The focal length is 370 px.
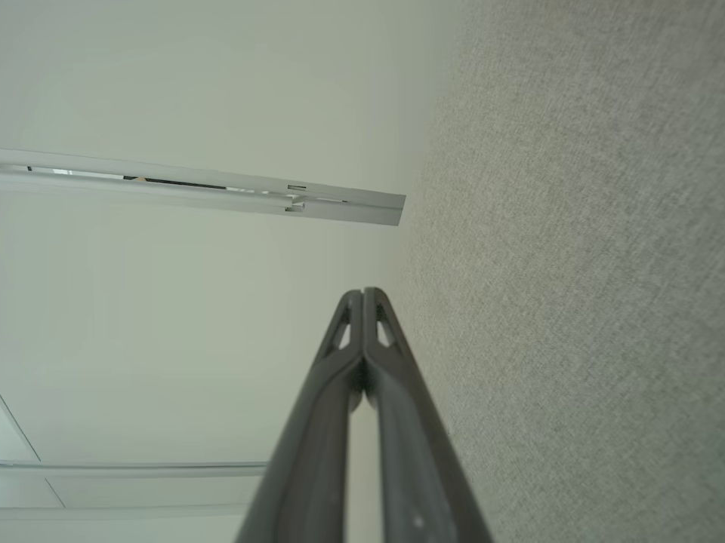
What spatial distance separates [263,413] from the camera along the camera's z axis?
1116 mm

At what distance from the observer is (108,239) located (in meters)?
0.717

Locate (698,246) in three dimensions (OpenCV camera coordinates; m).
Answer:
(0.109, -0.008, 0.120)

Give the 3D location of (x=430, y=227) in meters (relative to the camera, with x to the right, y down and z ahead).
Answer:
(0.060, -0.039, 0.330)

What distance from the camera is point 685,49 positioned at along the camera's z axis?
0.125 meters

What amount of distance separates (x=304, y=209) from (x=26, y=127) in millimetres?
491

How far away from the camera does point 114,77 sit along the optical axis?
56.8 cm

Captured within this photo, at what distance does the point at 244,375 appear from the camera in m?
1.006

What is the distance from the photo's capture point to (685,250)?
0.124 meters

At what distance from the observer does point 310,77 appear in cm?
61.2

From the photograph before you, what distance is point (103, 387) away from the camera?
0.946 metres

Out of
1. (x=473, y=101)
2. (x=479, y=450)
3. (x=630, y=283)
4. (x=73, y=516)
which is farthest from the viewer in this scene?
(x=73, y=516)

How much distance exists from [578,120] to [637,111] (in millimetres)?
29

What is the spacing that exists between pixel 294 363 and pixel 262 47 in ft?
2.452

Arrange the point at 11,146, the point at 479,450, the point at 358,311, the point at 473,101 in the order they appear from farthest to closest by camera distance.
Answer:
the point at 11,146 > the point at 473,101 > the point at 479,450 > the point at 358,311

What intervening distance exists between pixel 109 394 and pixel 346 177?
86.1cm

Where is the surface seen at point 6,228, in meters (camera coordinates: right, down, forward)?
(-0.681, -0.082, 0.670)

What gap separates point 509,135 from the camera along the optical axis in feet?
0.724

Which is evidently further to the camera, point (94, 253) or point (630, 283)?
point (94, 253)

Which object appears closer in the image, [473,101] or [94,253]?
[473,101]

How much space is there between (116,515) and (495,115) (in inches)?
65.77

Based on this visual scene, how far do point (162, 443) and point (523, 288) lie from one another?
1.267 metres

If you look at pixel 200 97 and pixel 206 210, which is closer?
pixel 200 97
